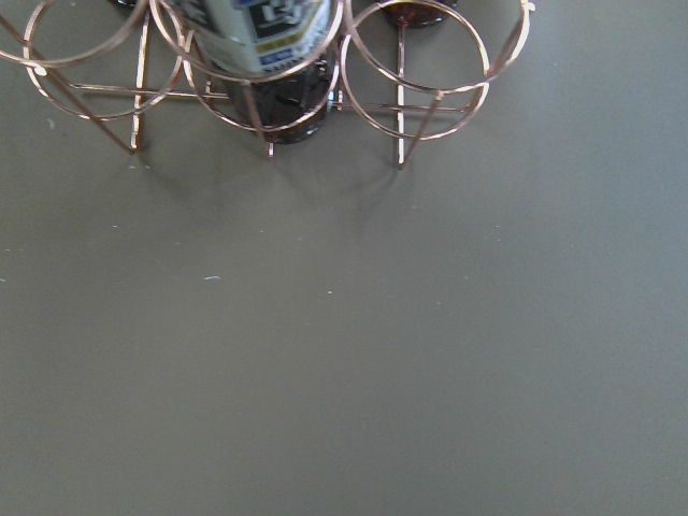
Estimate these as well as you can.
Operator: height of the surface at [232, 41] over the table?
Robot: 14.9 cm
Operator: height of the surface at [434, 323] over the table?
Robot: 0.0 cm
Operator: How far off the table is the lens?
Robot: 33.2 cm
